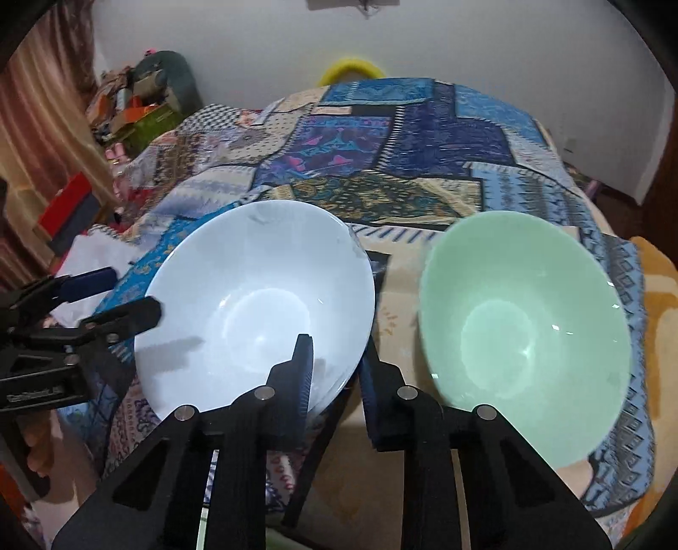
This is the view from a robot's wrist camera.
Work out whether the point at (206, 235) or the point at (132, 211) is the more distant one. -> Looks like the point at (132, 211).
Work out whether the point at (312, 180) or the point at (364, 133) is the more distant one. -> Looks like the point at (364, 133).
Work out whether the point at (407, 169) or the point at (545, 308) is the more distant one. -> Looks like the point at (407, 169).
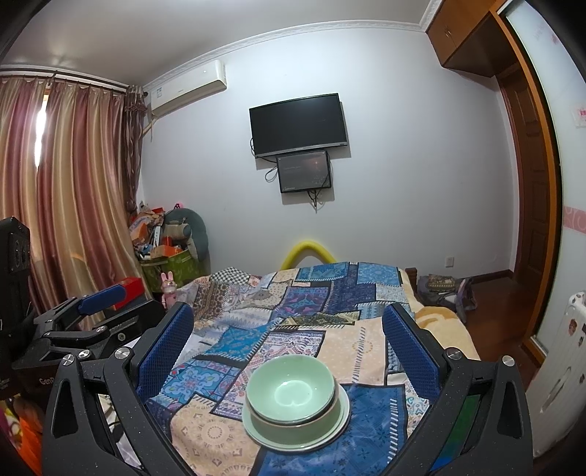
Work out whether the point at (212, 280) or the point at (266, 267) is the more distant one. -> Looks like the point at (266, 267).
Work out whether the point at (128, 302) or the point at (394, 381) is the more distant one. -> Looks like the point at (128, 302).
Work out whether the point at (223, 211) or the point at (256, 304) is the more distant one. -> Looks like the point at (223, 211).
